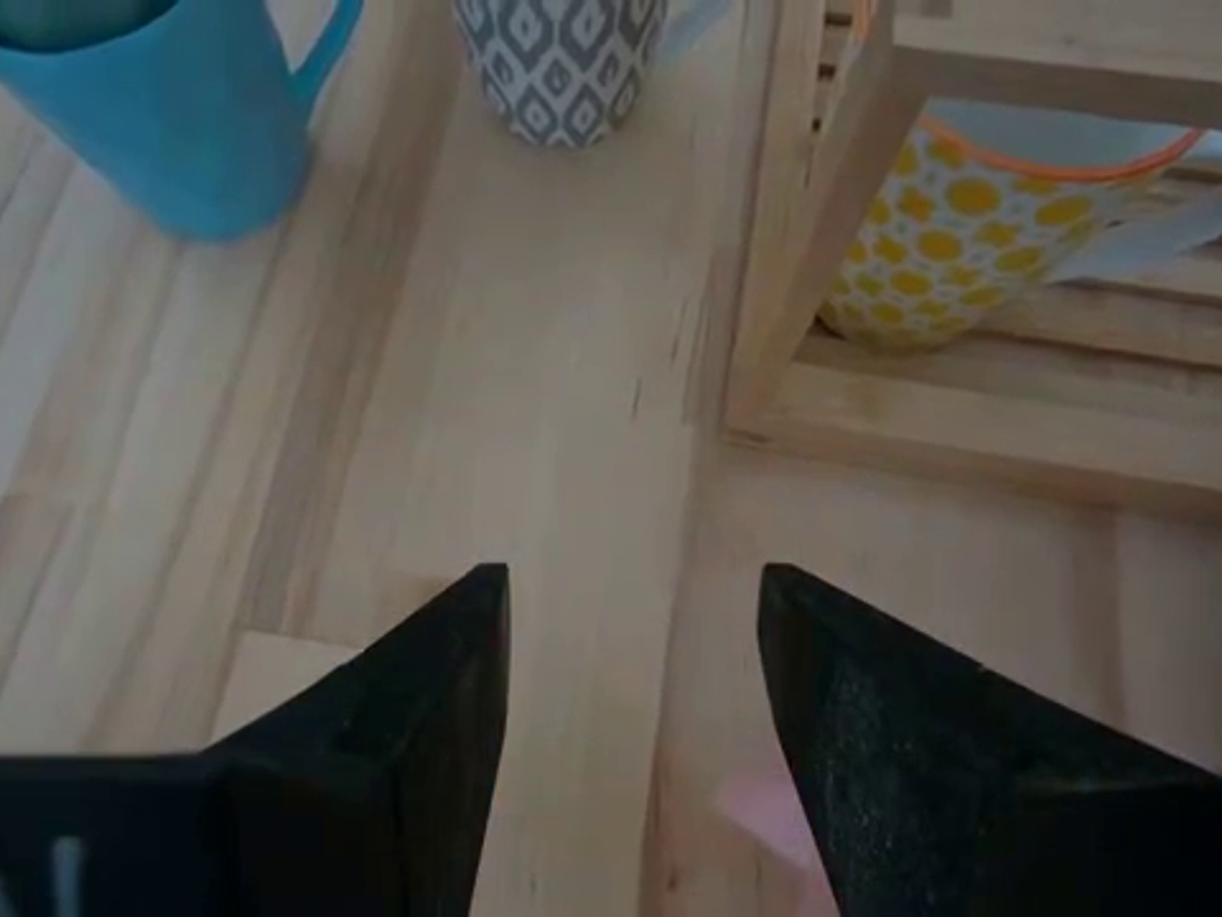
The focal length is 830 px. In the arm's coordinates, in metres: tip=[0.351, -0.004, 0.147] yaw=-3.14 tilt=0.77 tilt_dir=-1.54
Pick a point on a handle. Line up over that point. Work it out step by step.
Handle: at (1164, 233)
Going straight down, the gripper lands at: (626, 737)
Offset right in the image ≈ 0.147 m
Offset up in the image ≈ 0.121 m
Image right, in the arm's axes = (cos(yaw), sin(yaw)) = (cos(-3.14), sin(-3.14)) = (-1.000, -0.002)
Image up, in the arm's axes = (-sin(yaw), cos(yaw)) = (0.002, -1.000)
Move = offset right × image right + offset up × image up = 0.147 × (-1.000, -0.002) + 0.121 × (0.002, -1.000) = (-0.147, -0.121) m
New position = tip + move = (0.351, -0.004) + (-0.147, -0.121) = (0.204, -0.125) m
Distance to move = √((-0.147)² + (-0.121)²) = 0.190 m
Lined up to begin with (within 0.02 m)? 0.190 ≥ 0.02, so no
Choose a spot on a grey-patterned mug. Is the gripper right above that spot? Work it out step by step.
Grey-patterned mug: at (563, 52)
Going straight down, the gripper lands at: (626, 737)
Offset right in the image ≈ -0.017 m
Offset up in the image ≈ 0.212 m
Image right, in the arm's axes = (cos(yaw), sin(yaw)) = (cos(-3.14), sin(-3.14)) = (-1.000, -0.002)
Image up, in the arm's axes = (-sin(yaw), cos(yaw)) = (0.002, -1.000)
Move = offset right × image right + offset up × image up = -0.017 × (-1.000, -0.002) + 0.212 × (0.002, -1.000) = (0.017, -0.212) m
New position = tip + move = (0.351, -0.004) + (0.017, -0.212) = (0.368, -0.216) m
Distance to move = √(0.017² + (-0.212)²) = 0.213 m
Lined up (within 0.02 m)? 0.213 ≥ 0.02, so no
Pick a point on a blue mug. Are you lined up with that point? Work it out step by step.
Blue mug: at (174, 103)
Going straight down, the gripper lands at: (626, 737)
Offset right in the image ≈ -0.131 m
Offset up in the image ≈ 0.169 m
Image right, in the arm's axes = (cos(yaw), sin(yaw)) = (cos(-3.14), sin(-3.14)) = (-1.000, -0.002)
Image up, in the arm's axes = (-sin(yaw), cos(yaw)) = (0.002, -1.000)
Move = offset right × image right + offset up × image up = -0.131 × (-1.000, -0.002) + 0.169 × (0.002, -1.000) = (0.131, -0.169) m
New position = tip + move = (0.351, -0.004) + (0.131, -0.169) = (0.482, -0.173) m
Distance to move = √(0.131² + (-0.169)²) = 0.214 m
Lined up (within 0.02 m)? 0.214 ≥ 0.02, so no
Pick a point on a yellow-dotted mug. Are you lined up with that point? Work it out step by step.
Yellow-dotted mug: at (1011, 189)
Going straight down, the gripper lands at: (626, 737)
Offset right in the image ≈ 0.088 m
Offset up in the image ≈ 0.106 m
Image right, in the arm's axes = (cos(yaw), sin(yaw)) = (cos(-3.14), sin(-3.14)) = (-1.000, -0.002)
Image up, in the arm's axes = (-sin(yaw), cos(yaw)) = (0.002, -1.000)
Move = offset right × image right + offset up × image up = 0.088 × (-1.000, -0.002) + 0.106 × (0.002, -1.000) = (-0.088, -0.106) m
New position = tip + move = (0.351, -0.004) + (-0.088, -0.106) = (0.263, -0.110) m
Distance to move = √((-0.088)² + (-0.106)²) = 0.138 m
Lined up (within 0.02 m)? 0.138 ≥ 0.02, so no
